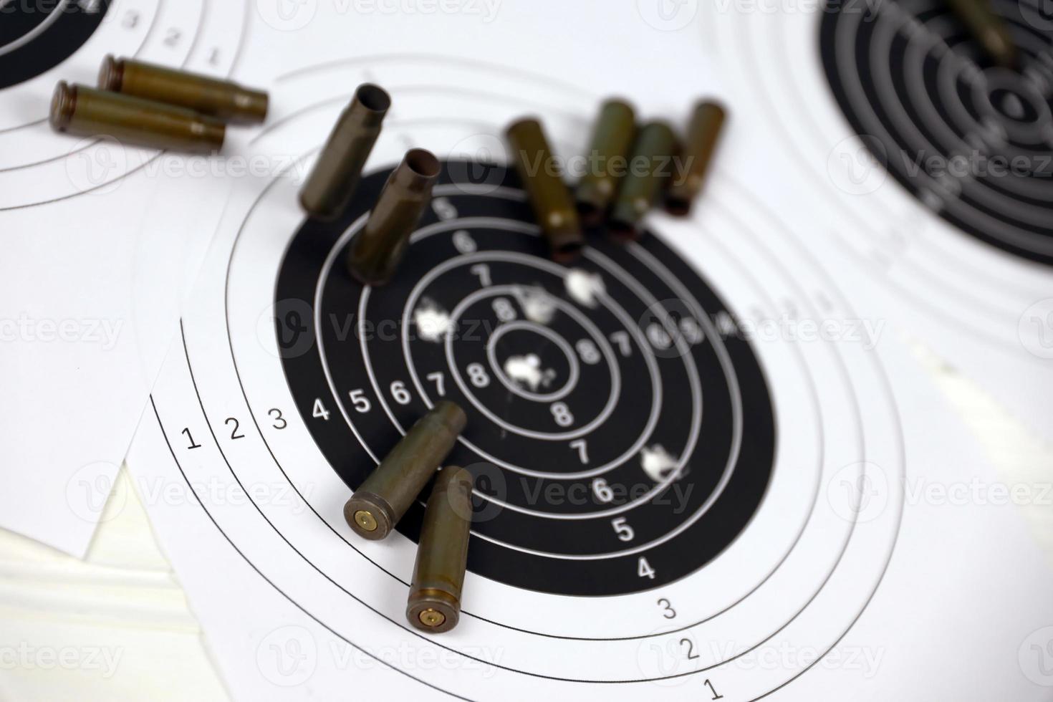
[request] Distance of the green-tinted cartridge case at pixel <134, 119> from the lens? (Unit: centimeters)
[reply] Roughly 28 cm.
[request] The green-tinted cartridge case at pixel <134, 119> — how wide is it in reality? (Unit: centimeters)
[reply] Just about 1 cm.
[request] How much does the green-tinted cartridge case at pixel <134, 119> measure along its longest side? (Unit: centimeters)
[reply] Estimated 4 cm.
